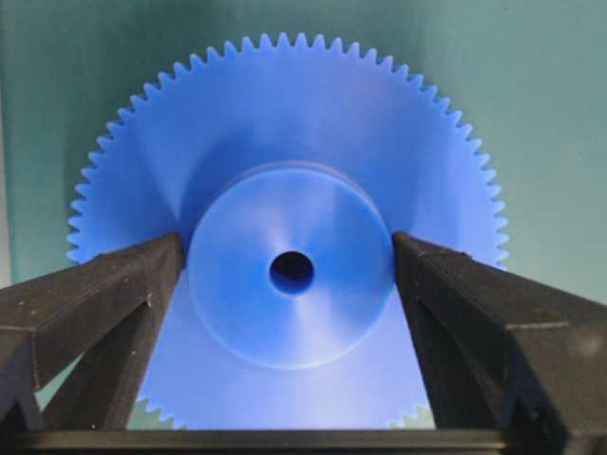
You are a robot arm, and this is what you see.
Which has more distance from the camera: the spot at 449,14 or the spot at 57,318?
Answer:
spot at 449,14
Depth reading at the spot at 237,304? Use m. Leave out the unit.
Answer:
0.156
At what distance from the camera does the spot at 237,244 appear? Use m. Leave out the unit.
Answer:
0.153
From the camera's point of view, is the spot at 212,375 more than 0.3 m away?
Answer:
No
Along the viewing direction, how far away is the spot at 353,132? Use m. Leave out the unit.
Answer:
0.157
Work out how far the spot at 402,247 is from the camera's viewpoint. Use m. Leave out the unit.
Answer:
0.149
